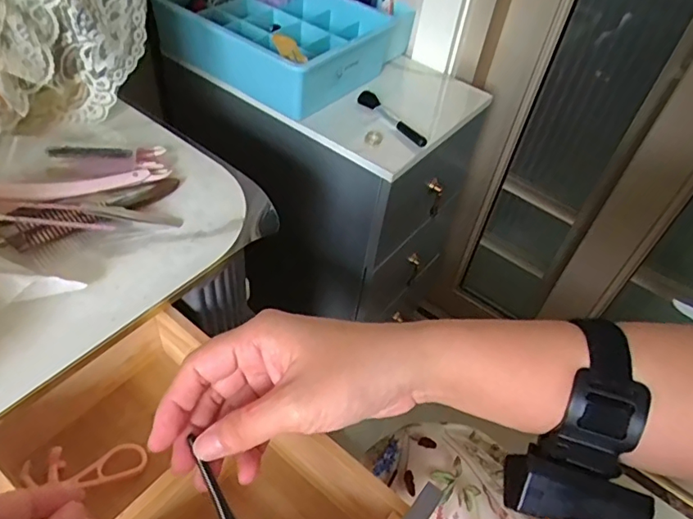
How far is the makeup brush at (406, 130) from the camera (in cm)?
65.7
